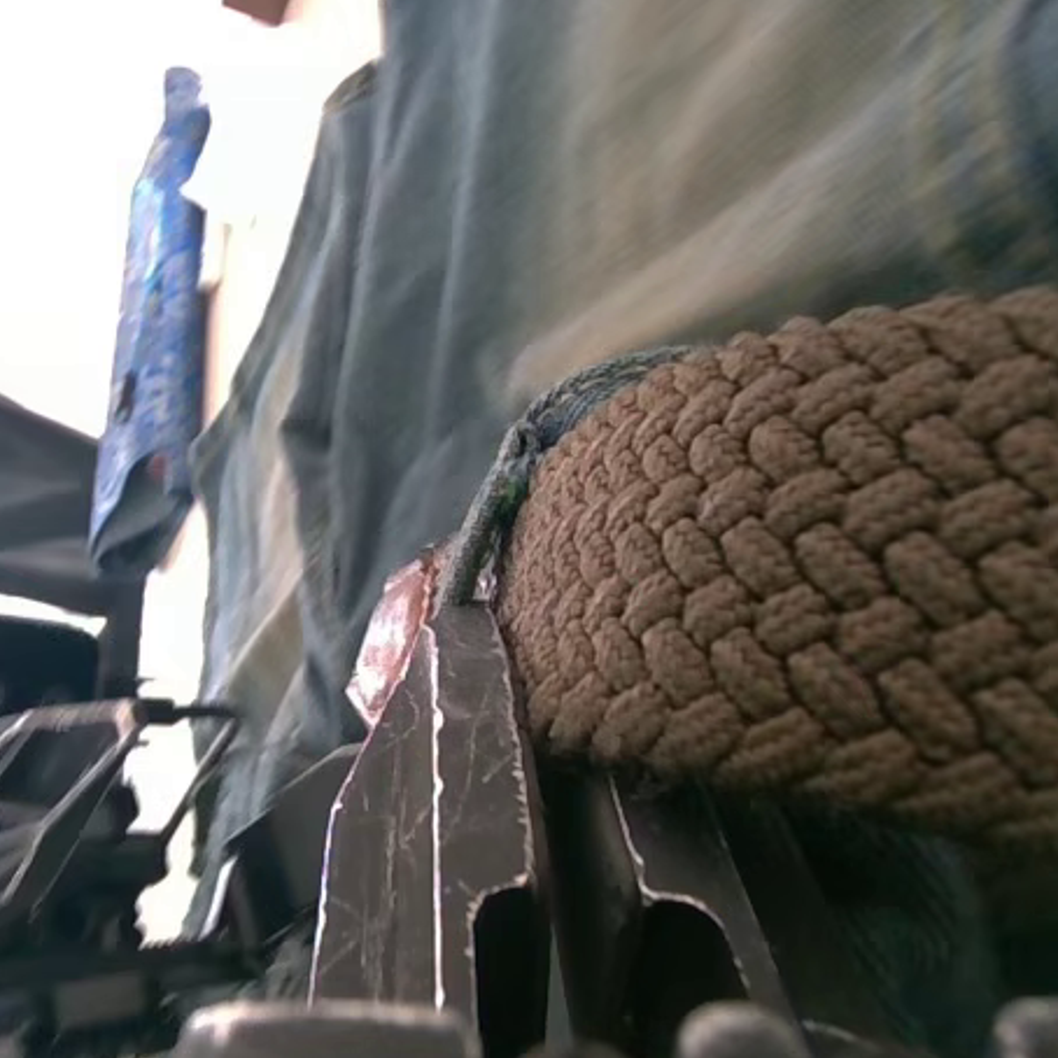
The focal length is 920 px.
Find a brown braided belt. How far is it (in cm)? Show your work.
Position in the image: (863, 560)
Opposite edges: (848, 315), (848, 807)
Size in pixels = 807 − 315 = 492 px
Real size ≈ 3.3 cm
Distance = focal length × real size / size in pixels = 920 × 3.3 / 492 = 6.2 cm
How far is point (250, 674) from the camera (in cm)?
34.9
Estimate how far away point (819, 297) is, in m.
0.117
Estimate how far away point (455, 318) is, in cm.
22.6
